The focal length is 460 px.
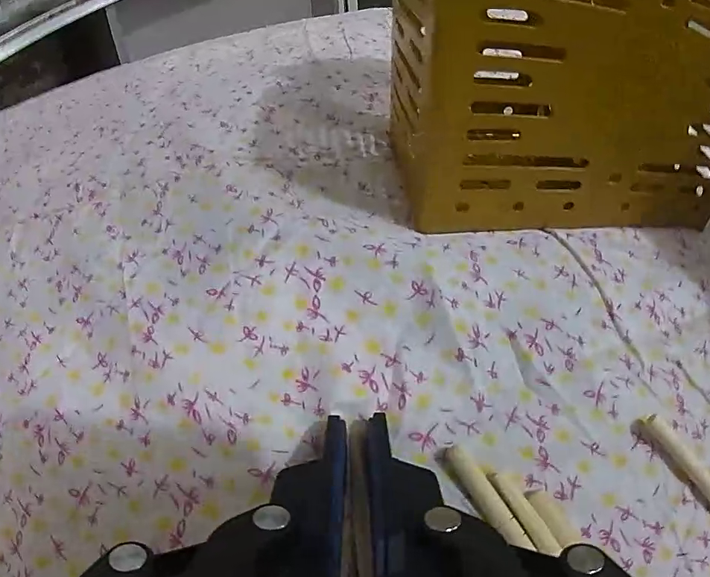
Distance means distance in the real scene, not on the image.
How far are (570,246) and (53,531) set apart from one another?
0.206m

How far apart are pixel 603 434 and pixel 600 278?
0.063m

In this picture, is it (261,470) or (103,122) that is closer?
(261,470)

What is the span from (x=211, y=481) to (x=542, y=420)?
0.096m

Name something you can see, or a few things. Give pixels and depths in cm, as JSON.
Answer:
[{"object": "yellow utensil holder", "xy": [571, 66], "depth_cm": 12.4}]

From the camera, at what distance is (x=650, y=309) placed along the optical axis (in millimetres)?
148

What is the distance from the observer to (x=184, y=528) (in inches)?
4.11

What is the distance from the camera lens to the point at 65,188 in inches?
7.87

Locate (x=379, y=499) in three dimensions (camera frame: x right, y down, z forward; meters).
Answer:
(0.005, 0.043, 0.088)

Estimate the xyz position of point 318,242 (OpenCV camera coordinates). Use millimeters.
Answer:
(-13, -17, 168)

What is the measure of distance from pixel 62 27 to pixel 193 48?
0.524m

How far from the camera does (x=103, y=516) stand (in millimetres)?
104

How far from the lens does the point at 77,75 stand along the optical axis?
749mm

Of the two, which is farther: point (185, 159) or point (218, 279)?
point (185, 159)

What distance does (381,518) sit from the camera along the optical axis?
8.2 centimetres

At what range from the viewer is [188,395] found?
130 mm

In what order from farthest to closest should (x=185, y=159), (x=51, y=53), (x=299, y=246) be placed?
1. (x=51, y=53)
2. (x=185, y=159)
3. (x=299, y=246)

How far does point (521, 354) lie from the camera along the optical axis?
137 millimetres
